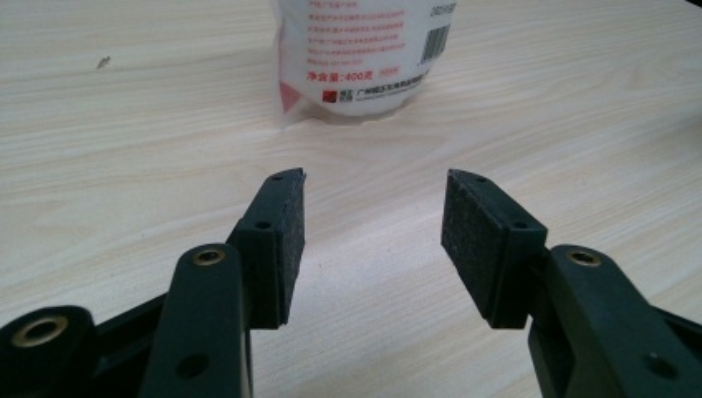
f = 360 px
(1) From the spot at 575,262, how far is the spot at 442,97?
(a) 8.5 in
(b) 5.3 in
Solution: a
(2) What distance is the spot at 575,262 from the camera at?
(a) 0.3 in
(b) 2.8 in
(c) 0.6 in
(d) 1.3 in
Solution: b
(3) Compare the depth of the spot at 442,97 and the spot at 507,160. Which is farther?
(a) the spot at 507,160
(b) the spot at 442,97
Solution: b
(4) Tell me which of the spot at 487,82 and the spot at 520,345 sits nearer to the lens.
(a) the spot at 520,345
(b) the spot at 487,82
Solution: a
